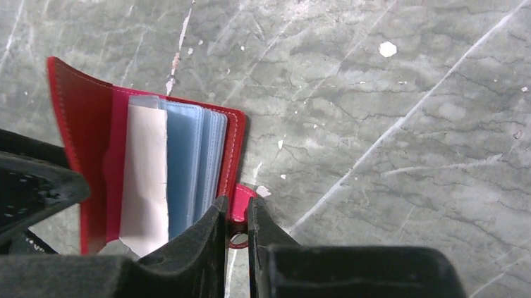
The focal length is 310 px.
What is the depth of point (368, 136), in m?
0.148
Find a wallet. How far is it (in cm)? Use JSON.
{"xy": [204, 130], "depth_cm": 17.4}
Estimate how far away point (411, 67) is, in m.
0.138
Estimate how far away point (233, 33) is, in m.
0.174
